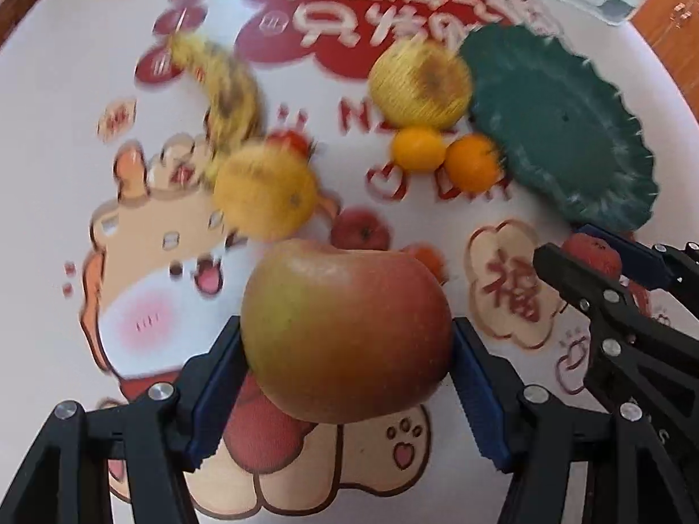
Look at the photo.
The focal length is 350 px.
Prompt: If the apple near (344, 335) is ranked as more distant from the camera than the yellow round fruit near (265, 193), is that ranking wrong or correct?
Response: wrong

Prompt: Towing the yellow round fruit near (265, 193) and the apple near (344, 335) away from the lens together, is the yellow round fruit near (265, 193) the trailing one?
Response: no

Prompt: If a horizontal line swept up the image from its bottom edge, which would it touch first, the yellow round fruit near (265, 193) or the apple near (344, 335)?
Response: the apple

Prompt: Looking at this photo directly, which side of the picture is the green plate near (569, 139) on, right or left?
Response: right

